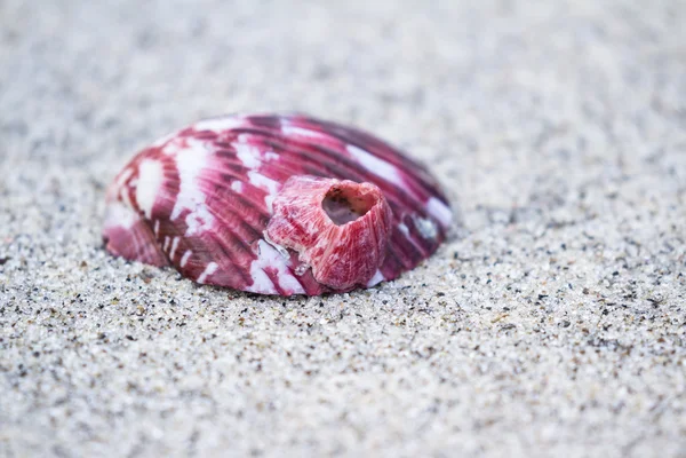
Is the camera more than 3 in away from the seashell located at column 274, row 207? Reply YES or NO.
YES
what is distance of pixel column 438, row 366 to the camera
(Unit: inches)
4.3
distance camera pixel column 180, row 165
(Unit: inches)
4.9
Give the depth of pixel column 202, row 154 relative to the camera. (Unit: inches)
4.9
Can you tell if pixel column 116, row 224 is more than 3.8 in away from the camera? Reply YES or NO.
YES
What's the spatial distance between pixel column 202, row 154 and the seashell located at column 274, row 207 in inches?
0.5
